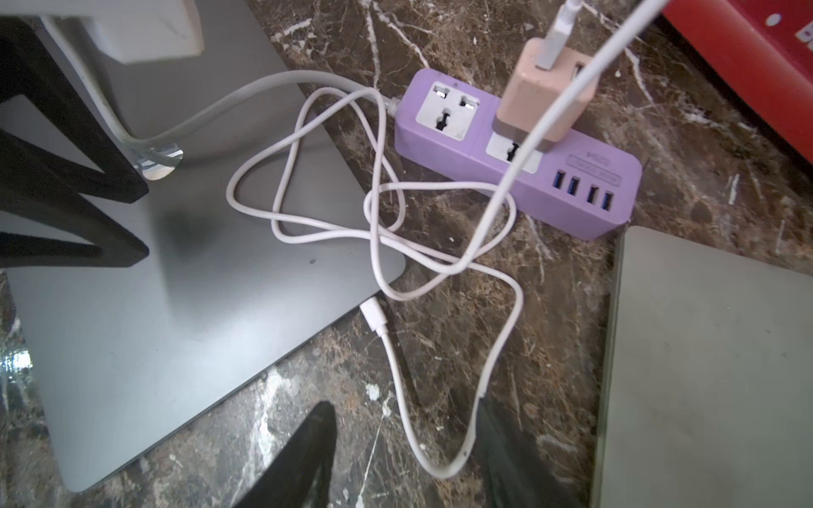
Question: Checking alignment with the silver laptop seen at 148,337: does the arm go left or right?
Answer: Left

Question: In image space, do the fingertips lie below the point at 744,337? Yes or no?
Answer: Yes

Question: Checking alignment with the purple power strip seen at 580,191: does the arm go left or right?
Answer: Right

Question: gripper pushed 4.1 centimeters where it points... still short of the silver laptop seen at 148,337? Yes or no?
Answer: Yes

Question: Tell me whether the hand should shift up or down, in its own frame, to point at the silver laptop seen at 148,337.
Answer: Down

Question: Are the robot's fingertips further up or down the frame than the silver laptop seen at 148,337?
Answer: Down

